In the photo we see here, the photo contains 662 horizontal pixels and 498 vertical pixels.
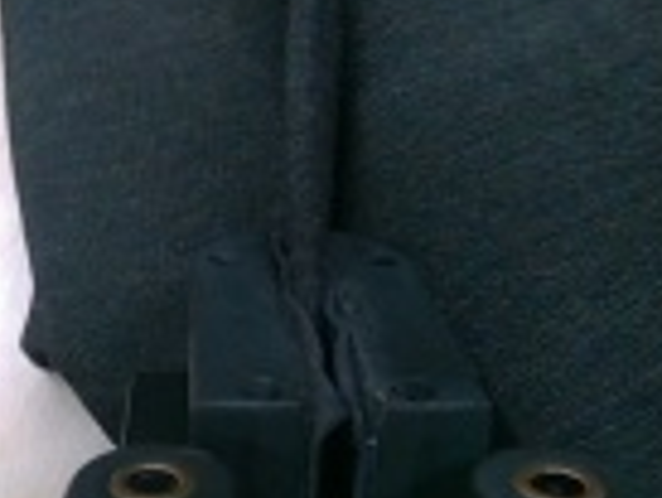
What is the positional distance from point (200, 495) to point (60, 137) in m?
0.06

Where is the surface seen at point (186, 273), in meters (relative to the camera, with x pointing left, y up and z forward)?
(0.016, -0.003, 0.110)

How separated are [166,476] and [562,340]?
45 millimetres

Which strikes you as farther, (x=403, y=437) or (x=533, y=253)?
(x=533, y=253)

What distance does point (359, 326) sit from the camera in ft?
0.29

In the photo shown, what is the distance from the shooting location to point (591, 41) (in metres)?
0.12

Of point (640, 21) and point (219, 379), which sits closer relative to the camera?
point (219, 379)

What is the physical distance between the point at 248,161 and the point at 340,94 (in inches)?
0.53

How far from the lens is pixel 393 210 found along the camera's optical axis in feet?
0.37

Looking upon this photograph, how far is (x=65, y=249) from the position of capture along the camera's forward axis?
0.11m

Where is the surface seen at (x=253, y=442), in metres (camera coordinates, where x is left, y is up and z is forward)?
(0.006, -0.014, 0.078)

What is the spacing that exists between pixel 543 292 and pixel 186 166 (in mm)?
40

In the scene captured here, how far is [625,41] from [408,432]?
2.31 inches

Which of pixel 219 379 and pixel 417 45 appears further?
pixel 417 45

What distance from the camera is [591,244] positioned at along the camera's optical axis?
0.11m

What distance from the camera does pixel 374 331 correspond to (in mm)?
88

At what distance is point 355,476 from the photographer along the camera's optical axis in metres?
0.08

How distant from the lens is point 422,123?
0.382ft

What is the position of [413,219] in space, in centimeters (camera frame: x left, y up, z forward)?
(-0.8, 0.3, 11.3)

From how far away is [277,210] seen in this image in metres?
0.11

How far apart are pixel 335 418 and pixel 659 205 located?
44mm
